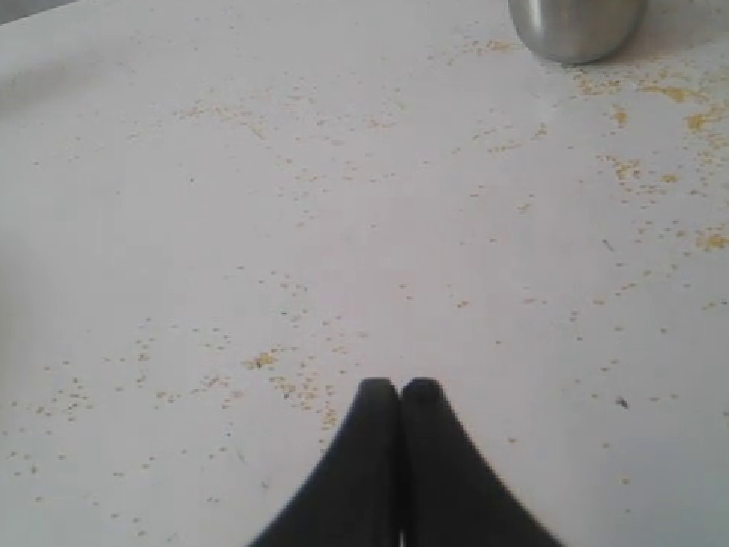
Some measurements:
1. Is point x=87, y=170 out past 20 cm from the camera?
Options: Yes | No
Yes
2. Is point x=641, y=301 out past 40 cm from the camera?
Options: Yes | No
No
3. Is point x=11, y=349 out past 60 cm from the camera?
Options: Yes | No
No
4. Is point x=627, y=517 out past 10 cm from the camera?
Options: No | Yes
Yes
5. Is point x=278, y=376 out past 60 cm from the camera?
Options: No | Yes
No
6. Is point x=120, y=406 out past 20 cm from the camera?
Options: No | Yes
Yes
